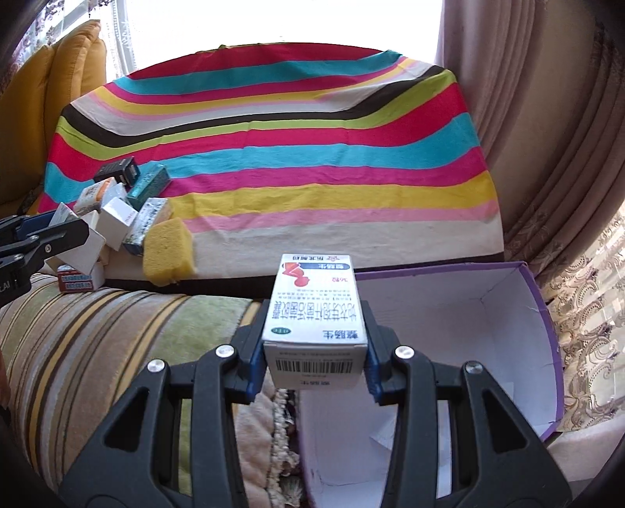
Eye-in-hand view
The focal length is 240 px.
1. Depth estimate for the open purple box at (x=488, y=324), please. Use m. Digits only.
0.30
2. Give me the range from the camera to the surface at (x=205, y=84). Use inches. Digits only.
20
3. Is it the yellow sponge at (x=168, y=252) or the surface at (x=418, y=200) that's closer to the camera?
yellow sponge at (x=168, y=252)
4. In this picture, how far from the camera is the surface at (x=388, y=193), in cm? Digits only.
30
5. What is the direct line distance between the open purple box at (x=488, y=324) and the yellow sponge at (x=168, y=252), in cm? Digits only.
44
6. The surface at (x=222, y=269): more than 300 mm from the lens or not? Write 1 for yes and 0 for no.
0
